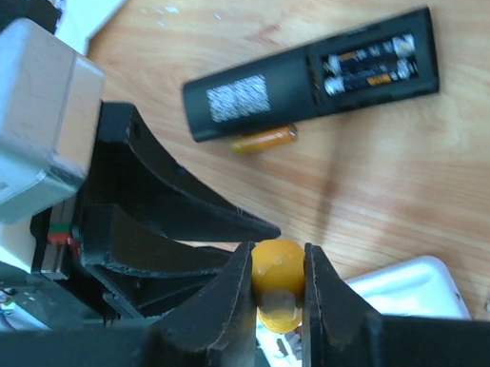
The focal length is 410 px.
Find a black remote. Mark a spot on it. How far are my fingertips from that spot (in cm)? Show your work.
Where the fingertips would meet: pixel (261, 253), depth ≈ 14.9 cm
Black remote: pixel (311, 73), depth ≈ 21.1 cm
Forward = object depth − fingertip depth = 21.1 − 14.9 = 6.2 cm
Right of the fingertips ≈ 2.4 cm
Down from the fingertips ≈ -8.5 cm
Total distance = √(forward² + right² + down²) = √(6.2² + 2.4² + (-8.5)²) = 10.8 cm
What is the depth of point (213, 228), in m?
0.217
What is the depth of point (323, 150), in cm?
23.3
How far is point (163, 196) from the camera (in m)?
0.185
